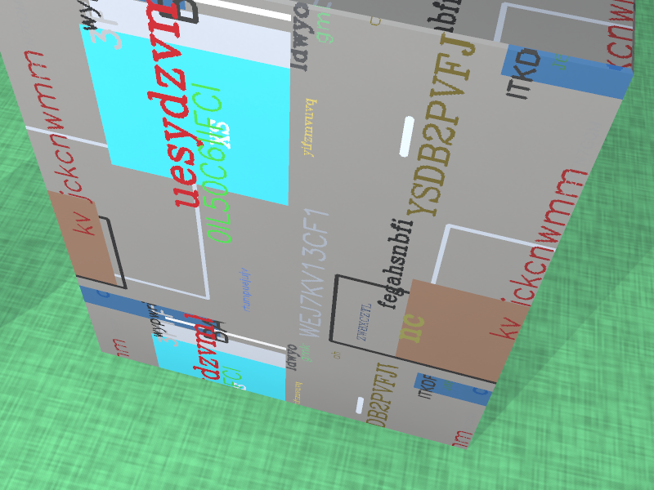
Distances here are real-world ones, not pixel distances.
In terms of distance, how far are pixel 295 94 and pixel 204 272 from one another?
94 millimetres

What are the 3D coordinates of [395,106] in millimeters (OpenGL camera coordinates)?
(17, 34, -194)

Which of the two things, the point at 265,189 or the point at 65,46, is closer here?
the point at 65,46

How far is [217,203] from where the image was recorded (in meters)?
0.241

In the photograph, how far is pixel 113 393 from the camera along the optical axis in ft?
1.077

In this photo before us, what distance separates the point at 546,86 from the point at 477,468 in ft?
0.615

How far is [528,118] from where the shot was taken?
0.186 m

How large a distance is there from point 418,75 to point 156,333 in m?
0.175

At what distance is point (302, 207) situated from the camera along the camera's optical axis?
0.232 metres

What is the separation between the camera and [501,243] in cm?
22.1

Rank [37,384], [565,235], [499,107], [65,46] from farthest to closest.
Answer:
[565,235], [37,384], [65,46], [499,107]

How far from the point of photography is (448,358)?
27.2 centimetres

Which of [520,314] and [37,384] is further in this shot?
[37,384]

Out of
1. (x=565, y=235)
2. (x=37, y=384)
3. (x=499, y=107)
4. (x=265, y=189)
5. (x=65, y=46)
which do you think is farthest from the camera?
(x=565, y=235)

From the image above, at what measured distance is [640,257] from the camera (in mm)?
390

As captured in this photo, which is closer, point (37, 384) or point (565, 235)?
point (37, 384)

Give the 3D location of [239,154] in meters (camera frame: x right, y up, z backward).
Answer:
(-0.025, 0.026, -0.222)

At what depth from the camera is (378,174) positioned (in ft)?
0.699

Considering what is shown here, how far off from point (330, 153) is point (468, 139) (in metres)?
0.038

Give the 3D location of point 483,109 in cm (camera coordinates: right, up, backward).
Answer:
(3.8, 3.3, -18.7)

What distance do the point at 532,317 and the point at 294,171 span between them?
0.608ft

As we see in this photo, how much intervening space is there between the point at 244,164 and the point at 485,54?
0.260 ft

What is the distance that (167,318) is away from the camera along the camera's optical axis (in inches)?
11.91
